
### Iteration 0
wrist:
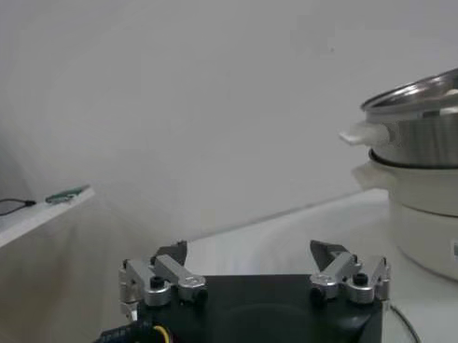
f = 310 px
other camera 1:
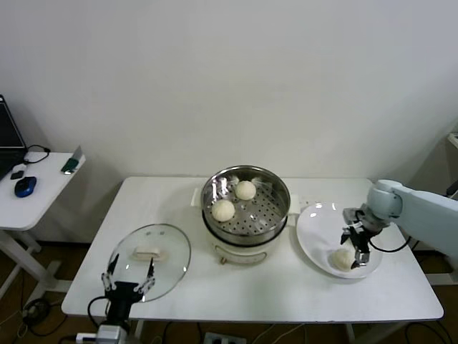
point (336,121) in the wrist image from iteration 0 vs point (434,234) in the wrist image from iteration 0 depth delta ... 33.5 centimetres

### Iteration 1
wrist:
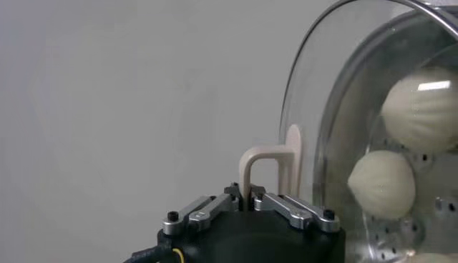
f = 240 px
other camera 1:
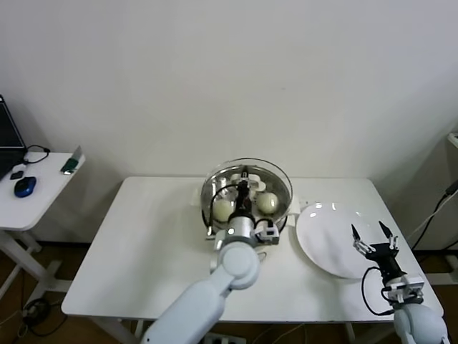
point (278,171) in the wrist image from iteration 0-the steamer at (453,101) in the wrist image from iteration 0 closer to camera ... the steamer at (453,101) in the wrist image from iteration 0
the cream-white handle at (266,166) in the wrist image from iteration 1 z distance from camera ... 51.4 centimetres
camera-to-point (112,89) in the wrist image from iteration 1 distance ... 52.2 centimetres
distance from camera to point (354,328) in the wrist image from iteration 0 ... 12.5 centimetres
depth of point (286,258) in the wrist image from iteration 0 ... 53.0 centimetres
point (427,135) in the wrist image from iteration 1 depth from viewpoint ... 21.2 centimetres
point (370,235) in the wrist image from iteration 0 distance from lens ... 51.3 centimetres
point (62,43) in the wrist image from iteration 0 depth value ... 69.1 centimetres
